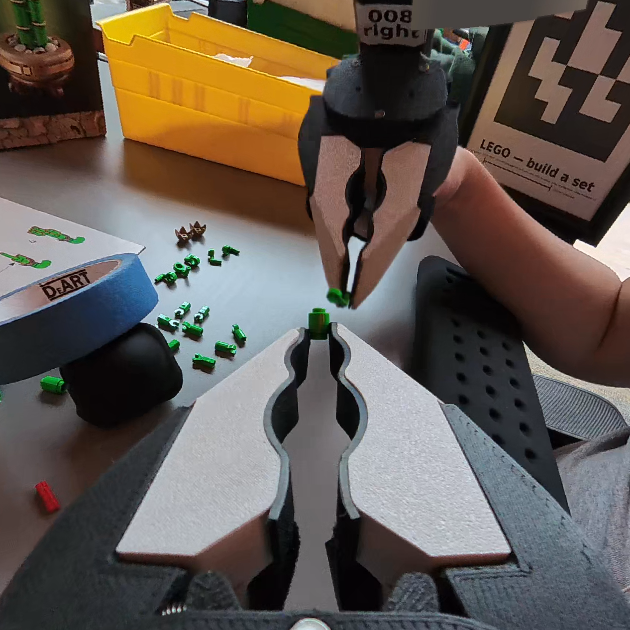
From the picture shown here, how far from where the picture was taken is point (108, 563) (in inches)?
2.34

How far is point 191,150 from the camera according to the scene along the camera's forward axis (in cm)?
49.1

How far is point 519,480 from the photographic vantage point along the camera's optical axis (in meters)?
0.072

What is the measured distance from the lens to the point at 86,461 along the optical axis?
0.635 feet

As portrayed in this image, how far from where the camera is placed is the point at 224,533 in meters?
0.063

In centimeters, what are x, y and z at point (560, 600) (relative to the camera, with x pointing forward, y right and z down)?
(5.2, 3.6, 4.2)

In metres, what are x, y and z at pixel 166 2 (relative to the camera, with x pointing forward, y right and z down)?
(0.886, -0.290, -0.604)

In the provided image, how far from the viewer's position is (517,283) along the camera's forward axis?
35.4cm

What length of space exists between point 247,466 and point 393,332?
0.271 metres

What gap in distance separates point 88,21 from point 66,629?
20.34 inches

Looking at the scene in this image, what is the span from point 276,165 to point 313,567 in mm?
432

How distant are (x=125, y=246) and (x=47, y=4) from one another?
23.0 centimetres

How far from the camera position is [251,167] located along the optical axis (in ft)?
1.638

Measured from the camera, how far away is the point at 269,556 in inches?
2.71

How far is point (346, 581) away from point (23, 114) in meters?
0.478

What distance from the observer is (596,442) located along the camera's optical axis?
30.9cm

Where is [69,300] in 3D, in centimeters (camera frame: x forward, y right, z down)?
(17.8, -10.6, -0.5)
